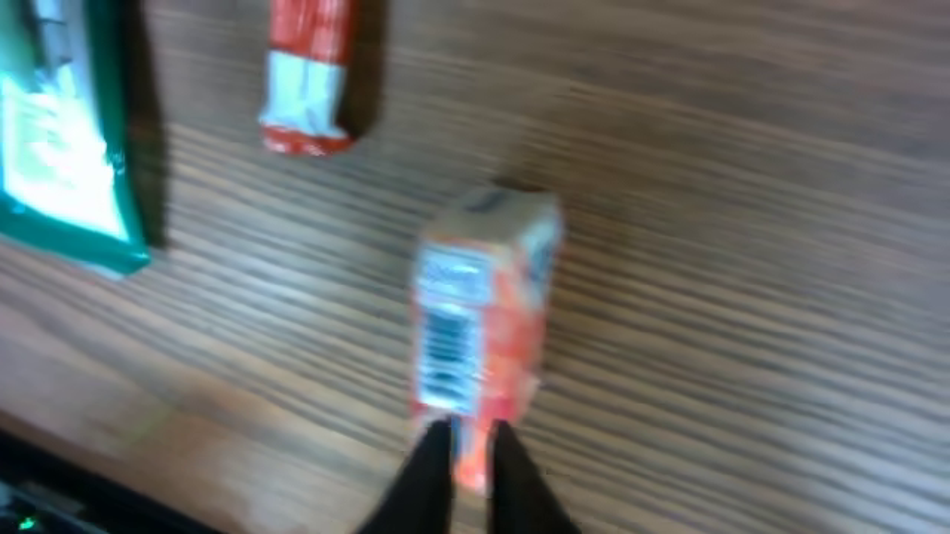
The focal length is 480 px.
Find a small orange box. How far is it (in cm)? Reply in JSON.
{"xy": [490, 245], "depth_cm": 10.7}
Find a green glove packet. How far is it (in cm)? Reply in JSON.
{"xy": [67, 206], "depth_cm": 19.8}
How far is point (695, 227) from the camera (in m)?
0.140
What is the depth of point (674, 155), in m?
0.135
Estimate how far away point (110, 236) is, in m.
0.200
